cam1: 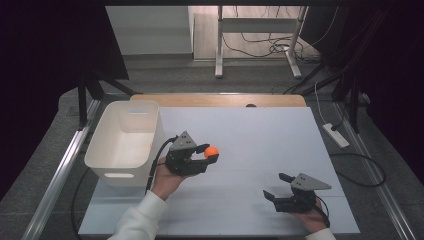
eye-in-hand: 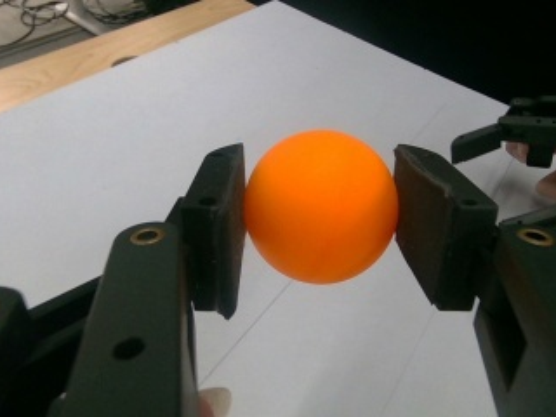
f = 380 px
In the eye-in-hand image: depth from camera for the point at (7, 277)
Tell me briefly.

246 mm or so.

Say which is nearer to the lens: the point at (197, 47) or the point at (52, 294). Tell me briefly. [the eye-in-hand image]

The nearer one is the point at (52, 294).

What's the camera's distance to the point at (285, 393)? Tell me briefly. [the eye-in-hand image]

217 mm, roughly.

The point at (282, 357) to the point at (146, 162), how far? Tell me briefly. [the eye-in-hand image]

Best guess: 197 mm.

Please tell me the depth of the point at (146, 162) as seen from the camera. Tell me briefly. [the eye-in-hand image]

Approximately 324 mm.

